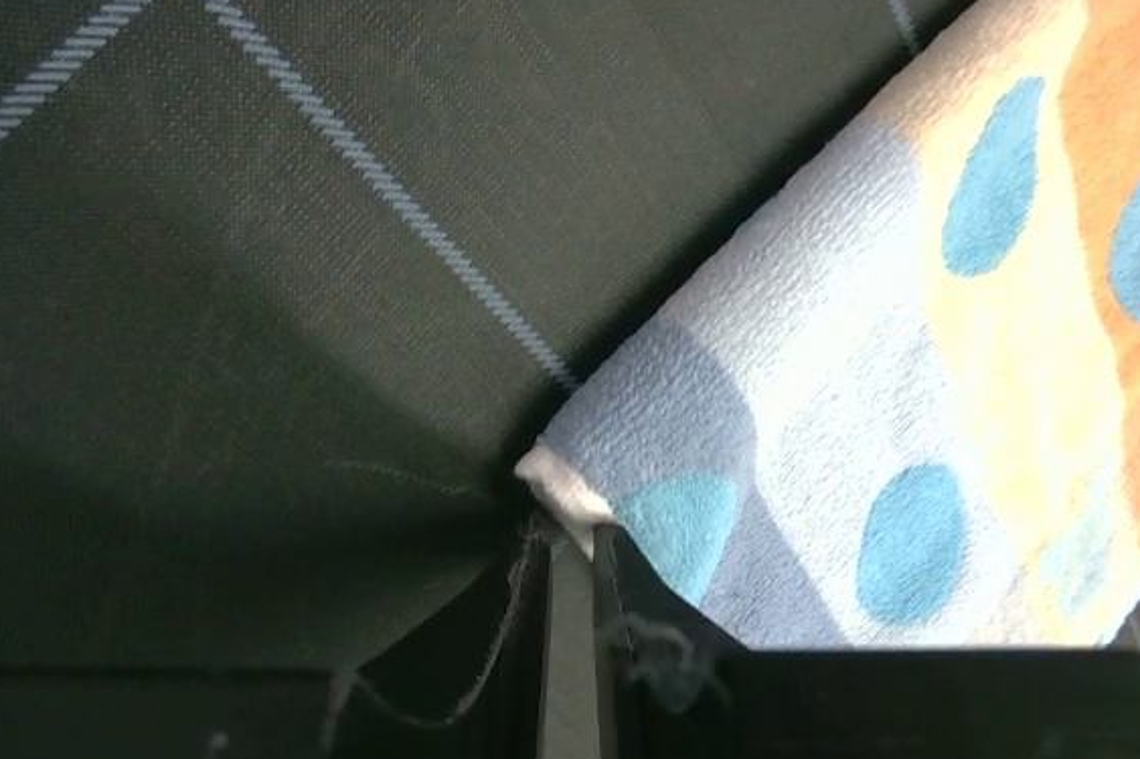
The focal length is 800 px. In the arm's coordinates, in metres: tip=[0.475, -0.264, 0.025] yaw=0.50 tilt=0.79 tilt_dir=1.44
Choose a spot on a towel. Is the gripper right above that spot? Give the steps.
Towel: at (924, 417)
Spot straight below the gripper: (569, 534)
Offset right in the image: about 0.103 m
Offset up in the image: about 0.010 m
Image right, in the arm's axes = (cos(yaw), sin(yaw)) = (cos(0.50), sin(0.50)) = (0.878, 0.479)
Image up, in the arm's axes = (-sin(yaw), cos(yaw)) = (-0.479, 0.878)
Move = offset right * image right + offset up * image up = 0.103 * (0.878, 0.479) + 0.010 * (-0.479, 0.878) = (0.086, 0.058) m
Goal = tip + move = (0.475, -0.264) + (0.086, 0.058) = (0.561, -0.206) m
Distance to move = sqrt(0.086^2 + 0.058^2) = 0.104 m
Lined up (within 0.02 m)? 0.104 >= 0.02, so no
